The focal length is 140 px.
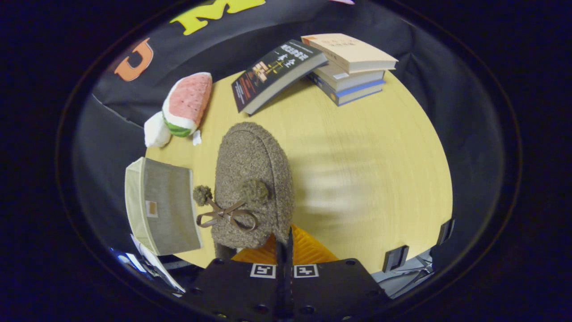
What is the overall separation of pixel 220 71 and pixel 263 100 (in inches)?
17.97

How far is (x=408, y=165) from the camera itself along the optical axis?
0.229m

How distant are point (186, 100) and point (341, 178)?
0.492 metres

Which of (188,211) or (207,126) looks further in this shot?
(207,126)

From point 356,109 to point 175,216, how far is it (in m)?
0.533

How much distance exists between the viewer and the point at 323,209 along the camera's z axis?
25.1 cm

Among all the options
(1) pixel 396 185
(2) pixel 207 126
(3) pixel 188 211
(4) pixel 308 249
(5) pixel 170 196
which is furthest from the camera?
(2) pixel 207 126

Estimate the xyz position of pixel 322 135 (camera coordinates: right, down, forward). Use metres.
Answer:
(0.069, -0.069, 0.295)

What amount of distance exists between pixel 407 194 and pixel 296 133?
28.8 cm

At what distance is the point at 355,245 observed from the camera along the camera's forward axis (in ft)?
0.701

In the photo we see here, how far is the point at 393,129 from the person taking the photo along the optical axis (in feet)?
0.851

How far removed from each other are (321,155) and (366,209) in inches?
5.93

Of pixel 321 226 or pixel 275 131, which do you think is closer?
pixel 321 226

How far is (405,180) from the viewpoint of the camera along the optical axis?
223 mm

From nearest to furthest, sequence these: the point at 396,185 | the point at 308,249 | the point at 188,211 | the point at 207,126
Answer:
the point at 308,249
the point at 396,185
the point at 188,211
the point at 207,126

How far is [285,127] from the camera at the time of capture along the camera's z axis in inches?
12.71

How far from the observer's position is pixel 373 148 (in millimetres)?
260

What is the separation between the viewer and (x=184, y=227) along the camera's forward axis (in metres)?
0.257

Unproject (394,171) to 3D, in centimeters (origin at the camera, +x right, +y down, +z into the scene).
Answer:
(21.2, 1.9, 23.5)

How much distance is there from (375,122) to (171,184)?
521 mm

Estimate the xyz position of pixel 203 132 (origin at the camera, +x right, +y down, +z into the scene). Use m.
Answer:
(-0.273, -0.113, 0.389)

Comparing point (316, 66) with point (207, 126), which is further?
point (207, 126)

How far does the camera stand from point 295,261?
0.238ft
